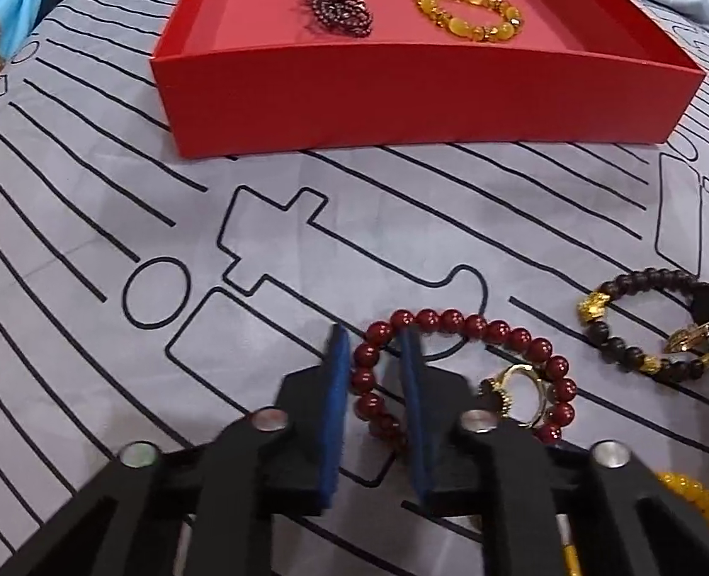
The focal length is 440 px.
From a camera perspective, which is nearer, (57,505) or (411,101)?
(57,505)

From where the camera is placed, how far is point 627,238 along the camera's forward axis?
15.1 cm

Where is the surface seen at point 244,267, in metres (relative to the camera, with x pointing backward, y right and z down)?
(-0.140, -0.036, -0.006)

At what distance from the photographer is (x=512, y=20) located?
222 mm

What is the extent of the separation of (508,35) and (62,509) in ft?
0.92

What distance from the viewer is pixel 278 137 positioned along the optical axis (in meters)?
0.15

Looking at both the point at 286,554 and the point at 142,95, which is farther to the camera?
the point at 142,95

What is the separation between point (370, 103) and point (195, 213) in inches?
2.94

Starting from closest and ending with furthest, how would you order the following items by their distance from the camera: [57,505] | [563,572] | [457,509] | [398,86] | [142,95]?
[563,572], [457,509], [57,505], [398,86], [142,95]

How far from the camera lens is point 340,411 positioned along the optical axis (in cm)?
9.3

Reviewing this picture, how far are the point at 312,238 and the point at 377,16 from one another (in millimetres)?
162

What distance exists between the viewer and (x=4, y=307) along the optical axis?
12.5 centimetres

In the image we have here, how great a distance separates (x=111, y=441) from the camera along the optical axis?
110 millimetres

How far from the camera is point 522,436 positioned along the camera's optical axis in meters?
0.07

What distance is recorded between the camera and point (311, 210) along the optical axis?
0.497 feet

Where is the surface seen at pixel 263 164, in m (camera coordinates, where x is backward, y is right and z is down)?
(-0.160, -0.035, -0.047)

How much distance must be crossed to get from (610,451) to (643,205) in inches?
5.45

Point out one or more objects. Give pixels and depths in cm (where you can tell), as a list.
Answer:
- red bead bracelet [486,330]
- yellow bead bracelet [469,11]
- open red box [423,103]: 14.7 cm
- dark bead bracelet [643,276]
- dark bead chain [338,3]
